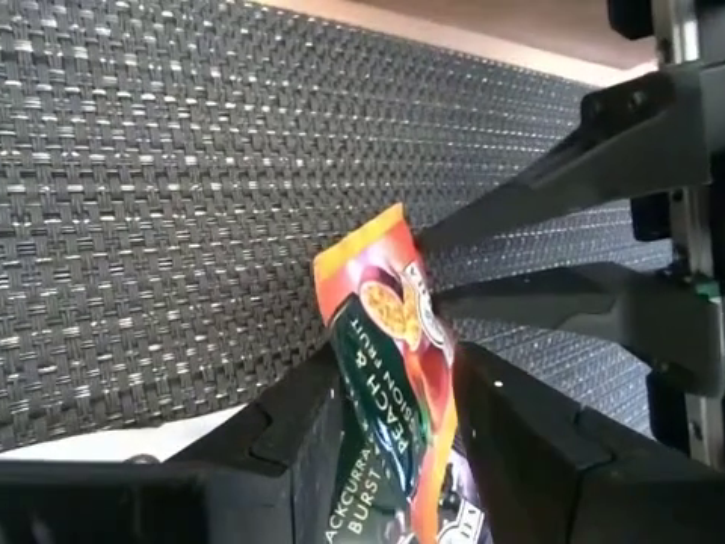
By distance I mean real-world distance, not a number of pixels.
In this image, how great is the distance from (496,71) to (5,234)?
0.195 m

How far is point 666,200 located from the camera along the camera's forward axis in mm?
157

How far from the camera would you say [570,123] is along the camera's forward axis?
0.839 feet

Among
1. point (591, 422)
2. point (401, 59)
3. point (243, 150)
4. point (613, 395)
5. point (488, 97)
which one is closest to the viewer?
point (591, 422)

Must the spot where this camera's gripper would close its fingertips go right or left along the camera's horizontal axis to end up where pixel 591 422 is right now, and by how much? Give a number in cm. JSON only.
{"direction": "right", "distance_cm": 2.7}

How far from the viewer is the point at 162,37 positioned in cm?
11.3

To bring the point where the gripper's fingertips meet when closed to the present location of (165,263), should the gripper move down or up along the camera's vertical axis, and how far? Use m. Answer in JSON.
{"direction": "up", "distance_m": 0.022}

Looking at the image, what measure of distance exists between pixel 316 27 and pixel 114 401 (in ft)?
0.387

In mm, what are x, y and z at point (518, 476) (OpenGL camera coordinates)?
(23, -30, -72)

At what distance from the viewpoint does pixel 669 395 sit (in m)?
0.163

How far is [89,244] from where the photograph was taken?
97 mm

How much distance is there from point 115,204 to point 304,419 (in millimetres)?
64

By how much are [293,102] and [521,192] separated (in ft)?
0.239

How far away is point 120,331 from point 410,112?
0.121m

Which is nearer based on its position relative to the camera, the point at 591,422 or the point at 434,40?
the point at 591,422

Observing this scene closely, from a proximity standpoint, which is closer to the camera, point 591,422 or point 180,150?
point 591,422

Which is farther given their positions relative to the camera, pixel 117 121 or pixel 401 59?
pixel 401 59

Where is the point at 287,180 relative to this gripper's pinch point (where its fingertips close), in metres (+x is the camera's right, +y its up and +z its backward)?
(-0.025, 0.046, -0.024)

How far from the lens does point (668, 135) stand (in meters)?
0.132

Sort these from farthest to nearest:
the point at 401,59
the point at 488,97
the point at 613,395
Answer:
1. the point at 613,395
2. the point at 488,97
3. the point at 401,59

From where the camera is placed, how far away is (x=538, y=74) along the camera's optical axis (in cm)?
23.9

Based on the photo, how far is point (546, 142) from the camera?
9.34 inches

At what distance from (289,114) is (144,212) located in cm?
5.2

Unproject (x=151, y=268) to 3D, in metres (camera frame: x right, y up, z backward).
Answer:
(-0.047, 0.001, -0.106)

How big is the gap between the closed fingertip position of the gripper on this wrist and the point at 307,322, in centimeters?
3.1

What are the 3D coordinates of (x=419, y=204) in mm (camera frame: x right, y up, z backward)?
(19, 23, -171)

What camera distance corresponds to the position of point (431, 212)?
17.5 cm
